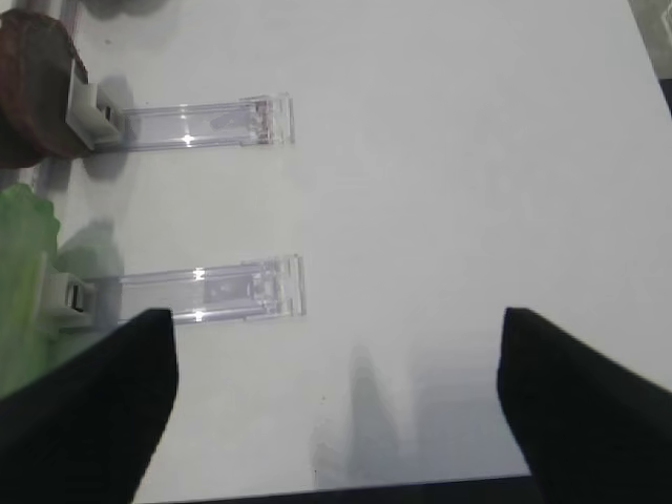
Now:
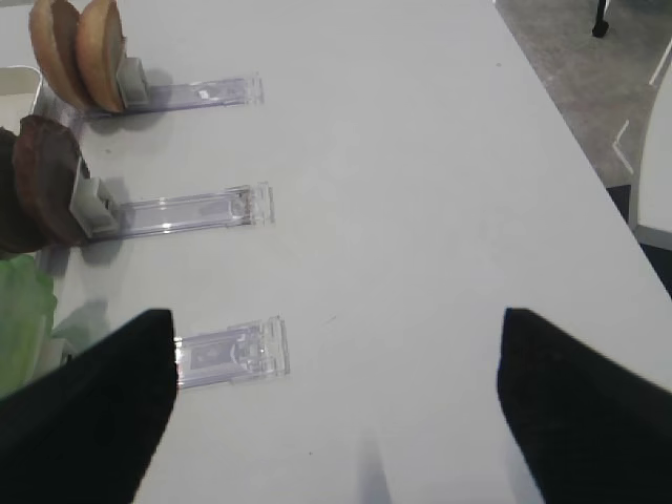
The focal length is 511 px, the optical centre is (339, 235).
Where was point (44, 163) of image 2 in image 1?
[32, 70]
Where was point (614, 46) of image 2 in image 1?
out of view
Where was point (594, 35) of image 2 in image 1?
out of view
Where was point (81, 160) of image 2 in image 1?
[76, 60]
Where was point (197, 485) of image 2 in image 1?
[211, 423]
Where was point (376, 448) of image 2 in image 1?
[391, 400]
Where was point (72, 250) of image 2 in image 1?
[74, 161]
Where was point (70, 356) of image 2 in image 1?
[77, 288]
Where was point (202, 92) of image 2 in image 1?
out of view
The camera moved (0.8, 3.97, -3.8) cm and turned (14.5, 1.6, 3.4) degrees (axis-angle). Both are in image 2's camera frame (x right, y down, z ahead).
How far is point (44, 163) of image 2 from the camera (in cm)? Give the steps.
Same point in image 1: (32, 70)
Lens distortion: small
Without the rotation = (32, 70) rotated by (-14.5, -1.6, -3.4) degrees = (21, 221)
Disparity in y = 221 - 163 = 58 px
Pixels from centre = 221 - 235 = -14 px
Depth = (focal length * move down - pixels from centre * move ahead) / disparity = (511 * 3.97 - (-14) * (-3.8)) / 58 = (2028.67 - 53.2) / 58 = 1975.47 / 58 = 34.1 cm
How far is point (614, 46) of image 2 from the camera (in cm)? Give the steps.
Same point in image 1: out of view, so can't triangulate
Depth ≈ 193.9 cm
